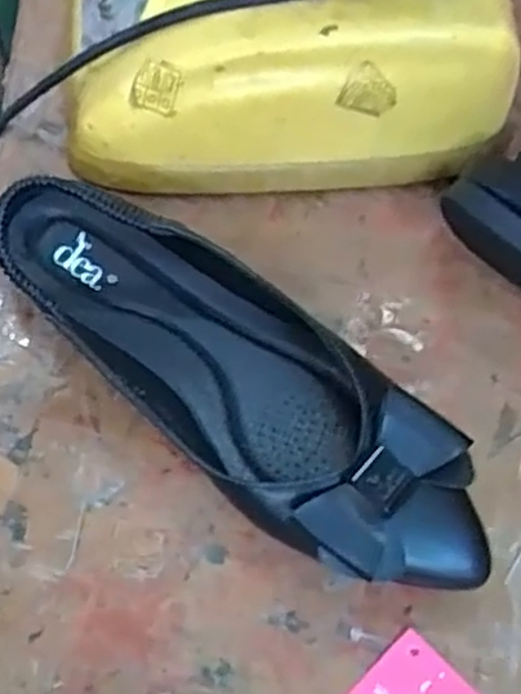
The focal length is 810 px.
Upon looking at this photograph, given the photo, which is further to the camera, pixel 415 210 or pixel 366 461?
pixel 415 210

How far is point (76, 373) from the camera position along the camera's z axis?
37.3 centimetres

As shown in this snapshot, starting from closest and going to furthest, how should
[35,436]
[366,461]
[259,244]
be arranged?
[366,461] → [35,436] → [259,244]

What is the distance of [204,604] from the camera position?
0.328 m

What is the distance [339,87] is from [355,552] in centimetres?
19.9

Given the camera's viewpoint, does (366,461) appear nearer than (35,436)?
Yes

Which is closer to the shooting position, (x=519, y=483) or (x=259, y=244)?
(x=519, y=483)

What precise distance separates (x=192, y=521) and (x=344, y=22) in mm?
220

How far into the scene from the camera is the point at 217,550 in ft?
1.113

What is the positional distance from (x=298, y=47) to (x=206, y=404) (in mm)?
156

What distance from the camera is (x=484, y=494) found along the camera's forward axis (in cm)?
35.8

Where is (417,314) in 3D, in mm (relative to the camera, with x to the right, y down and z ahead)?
(73, -15, 396)

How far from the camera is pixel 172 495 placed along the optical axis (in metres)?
0.349

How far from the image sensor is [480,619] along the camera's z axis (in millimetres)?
333

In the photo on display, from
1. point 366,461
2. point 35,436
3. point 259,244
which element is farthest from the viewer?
point 259,244

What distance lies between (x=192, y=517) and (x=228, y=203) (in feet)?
0.531

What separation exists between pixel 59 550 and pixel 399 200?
0.238 m

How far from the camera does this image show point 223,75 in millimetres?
366

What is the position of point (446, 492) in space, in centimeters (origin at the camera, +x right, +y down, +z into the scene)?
(7.2, 5.7, 32.0)

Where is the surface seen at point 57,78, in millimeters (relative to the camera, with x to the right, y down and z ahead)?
(-99, -130, 402)

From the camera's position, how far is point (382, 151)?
40.5cm

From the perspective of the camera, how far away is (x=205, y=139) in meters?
0.390

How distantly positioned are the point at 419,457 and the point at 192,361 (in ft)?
0.363
